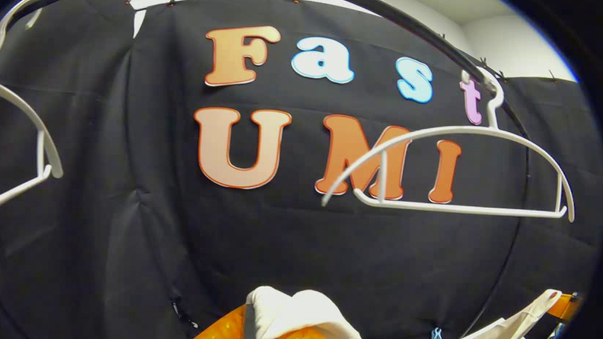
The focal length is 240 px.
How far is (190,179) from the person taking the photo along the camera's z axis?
847 millimetres

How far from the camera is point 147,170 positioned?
778mm

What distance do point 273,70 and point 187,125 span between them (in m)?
0.411

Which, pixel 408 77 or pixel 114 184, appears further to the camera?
pixel 408 77

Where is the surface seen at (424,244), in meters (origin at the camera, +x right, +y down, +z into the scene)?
(0.615, 0.378, 0.963)

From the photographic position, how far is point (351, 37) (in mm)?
880

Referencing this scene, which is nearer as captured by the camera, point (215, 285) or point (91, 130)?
point (91, 130)

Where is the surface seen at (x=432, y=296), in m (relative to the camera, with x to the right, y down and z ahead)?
(0.809, 0.770, 1.006)

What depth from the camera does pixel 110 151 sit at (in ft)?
2.044

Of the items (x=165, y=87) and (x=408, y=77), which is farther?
(x=408, y=77)

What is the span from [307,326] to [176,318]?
1.169 m

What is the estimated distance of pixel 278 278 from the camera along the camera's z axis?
0.896 metres

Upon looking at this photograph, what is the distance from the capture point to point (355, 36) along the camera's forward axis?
88.3 cm

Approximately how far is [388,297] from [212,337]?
3.938ft

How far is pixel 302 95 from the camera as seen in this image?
2.774 ft

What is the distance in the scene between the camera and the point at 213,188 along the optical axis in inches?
33.35

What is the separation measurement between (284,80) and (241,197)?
0.536 meters
